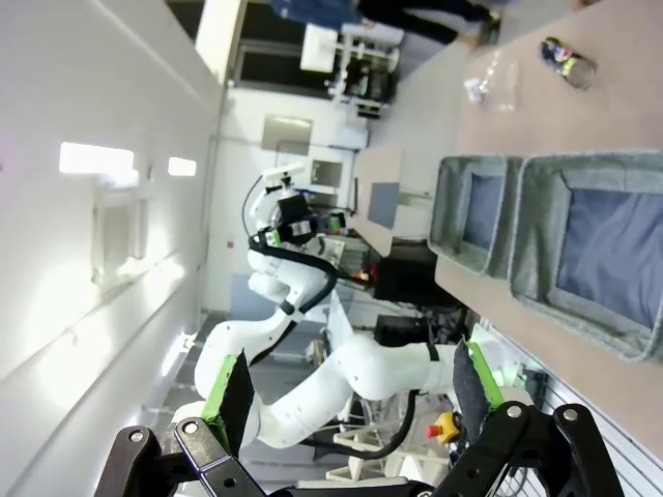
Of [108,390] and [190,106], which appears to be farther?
[190,106]

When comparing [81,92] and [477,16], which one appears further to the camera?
[477,16]

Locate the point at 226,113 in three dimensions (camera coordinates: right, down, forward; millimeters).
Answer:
(-1686, -2314, 5653)

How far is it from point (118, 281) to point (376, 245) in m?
2.118

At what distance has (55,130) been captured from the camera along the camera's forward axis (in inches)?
65.34

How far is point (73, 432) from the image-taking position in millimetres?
1931

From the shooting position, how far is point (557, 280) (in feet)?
1.684

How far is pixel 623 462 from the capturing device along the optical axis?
0.421 metres

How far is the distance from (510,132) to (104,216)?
267.1 cm

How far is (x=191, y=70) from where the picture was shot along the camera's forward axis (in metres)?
3.930

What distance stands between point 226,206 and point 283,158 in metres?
1.192

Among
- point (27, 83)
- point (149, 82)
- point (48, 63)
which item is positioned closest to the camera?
point (27, 83)

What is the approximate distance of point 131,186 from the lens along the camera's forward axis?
112.79 inches

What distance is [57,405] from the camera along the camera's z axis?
70.20 inches

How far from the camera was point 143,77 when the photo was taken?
2703 mm

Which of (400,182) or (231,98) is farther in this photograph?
(231,98)

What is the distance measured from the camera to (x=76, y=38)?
1.604 meters

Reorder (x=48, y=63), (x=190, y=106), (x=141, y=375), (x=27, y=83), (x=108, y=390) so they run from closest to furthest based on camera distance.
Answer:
(x=27, y=83) < (x=48, y=63) < (x=108, y=390) < (x=141, y=375) < (x=190, y=106)

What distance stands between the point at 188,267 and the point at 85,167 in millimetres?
2813

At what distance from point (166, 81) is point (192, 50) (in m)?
0.846

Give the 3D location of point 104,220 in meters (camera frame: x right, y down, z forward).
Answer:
(-1.675, -0.274, 2.445)

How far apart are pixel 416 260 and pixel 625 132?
157.8 centimetres

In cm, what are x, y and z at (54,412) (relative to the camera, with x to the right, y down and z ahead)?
(-169.7, 95.4, 173.6)
